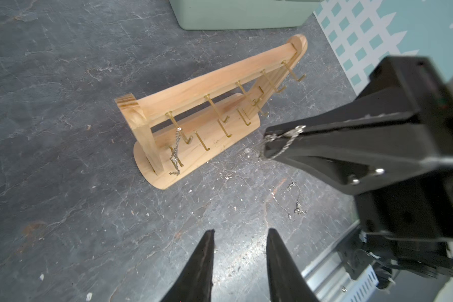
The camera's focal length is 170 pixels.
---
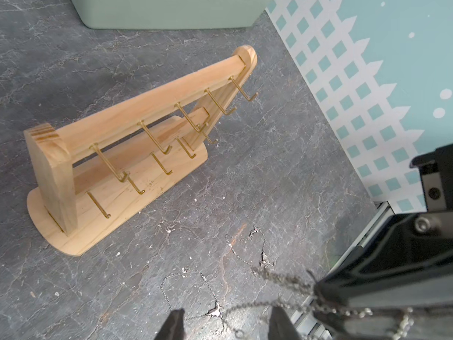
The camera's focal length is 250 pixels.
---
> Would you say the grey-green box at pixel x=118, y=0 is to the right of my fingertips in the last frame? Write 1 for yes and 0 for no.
0
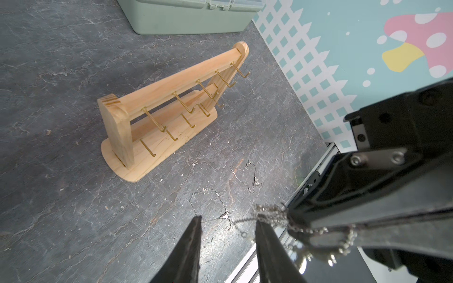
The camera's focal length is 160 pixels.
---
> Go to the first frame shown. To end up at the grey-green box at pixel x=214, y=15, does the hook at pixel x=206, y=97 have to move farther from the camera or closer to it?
farther
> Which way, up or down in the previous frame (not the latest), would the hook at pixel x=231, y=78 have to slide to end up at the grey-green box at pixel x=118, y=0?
up
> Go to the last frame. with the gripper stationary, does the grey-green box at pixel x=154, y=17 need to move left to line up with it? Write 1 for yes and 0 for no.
0
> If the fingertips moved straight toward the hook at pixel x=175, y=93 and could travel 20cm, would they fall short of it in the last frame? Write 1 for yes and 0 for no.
0
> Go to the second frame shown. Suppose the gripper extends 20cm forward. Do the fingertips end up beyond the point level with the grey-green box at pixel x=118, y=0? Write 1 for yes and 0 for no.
0
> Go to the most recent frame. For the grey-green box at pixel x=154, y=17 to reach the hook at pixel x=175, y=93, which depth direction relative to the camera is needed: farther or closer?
closer
